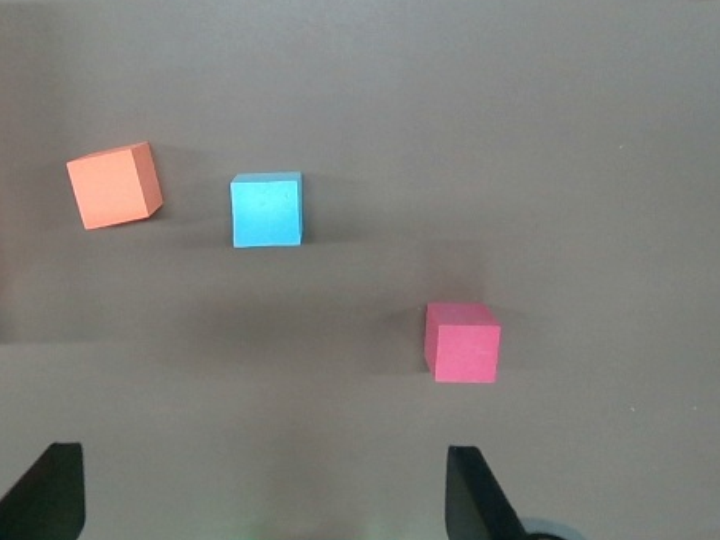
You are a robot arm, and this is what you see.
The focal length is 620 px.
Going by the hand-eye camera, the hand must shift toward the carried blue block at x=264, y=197 up.
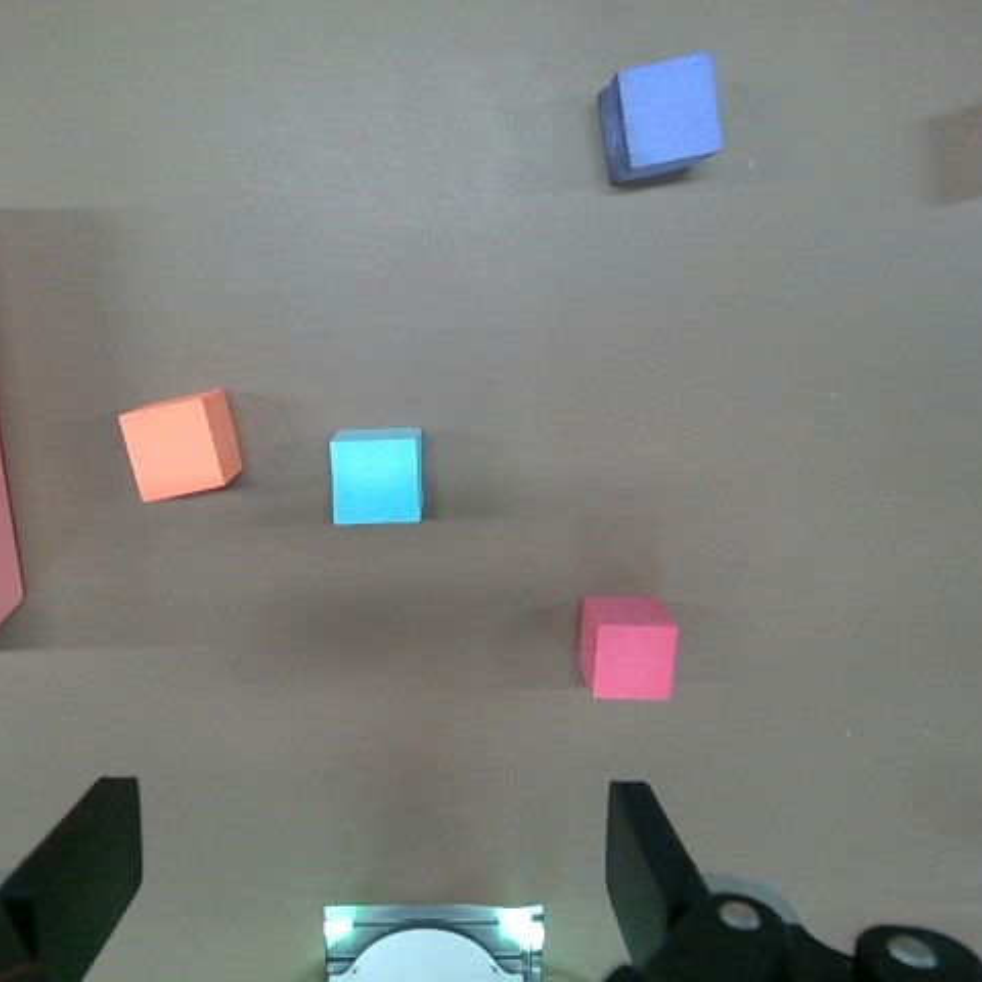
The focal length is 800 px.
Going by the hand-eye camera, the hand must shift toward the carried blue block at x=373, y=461 up.
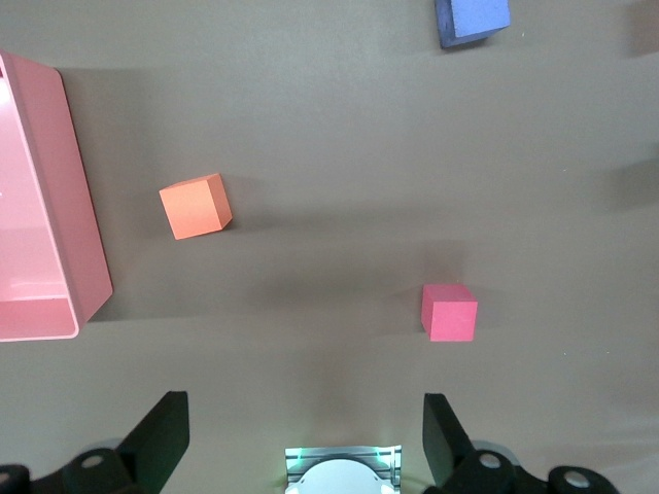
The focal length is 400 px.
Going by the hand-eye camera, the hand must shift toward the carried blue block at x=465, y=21 up.
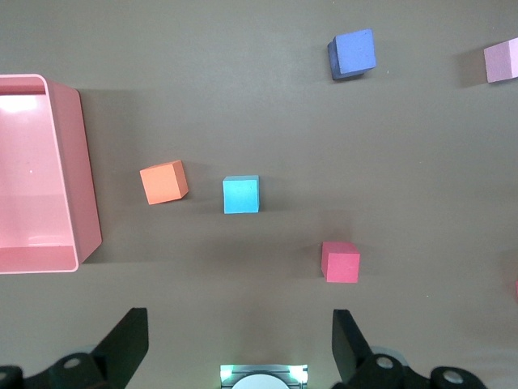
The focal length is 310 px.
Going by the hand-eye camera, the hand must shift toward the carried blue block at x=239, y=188 up.
